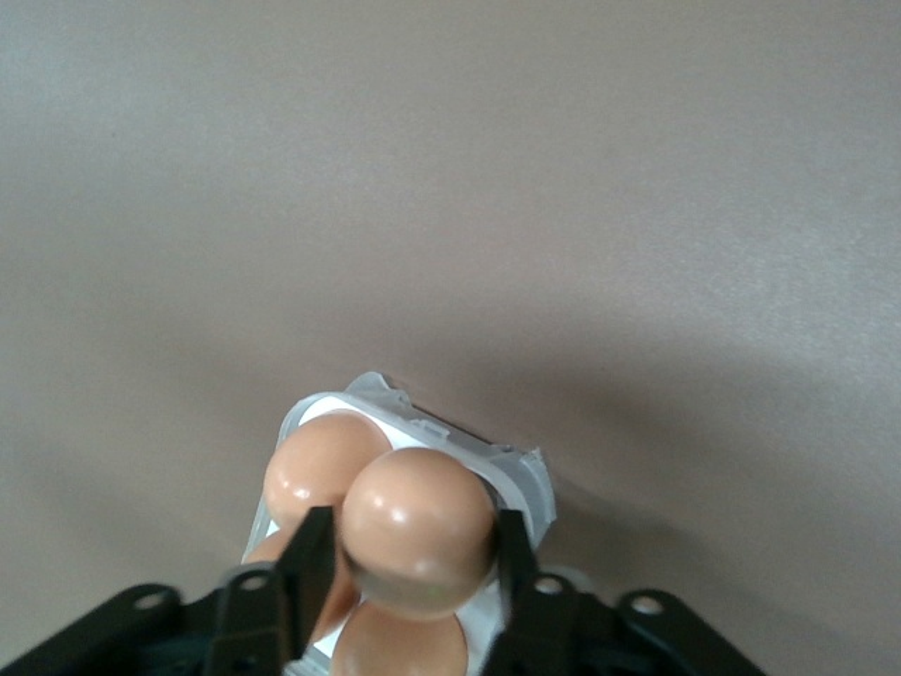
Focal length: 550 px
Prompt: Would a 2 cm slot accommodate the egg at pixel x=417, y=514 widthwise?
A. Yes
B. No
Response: B.

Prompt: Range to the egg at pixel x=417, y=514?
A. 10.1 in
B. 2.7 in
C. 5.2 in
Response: C.

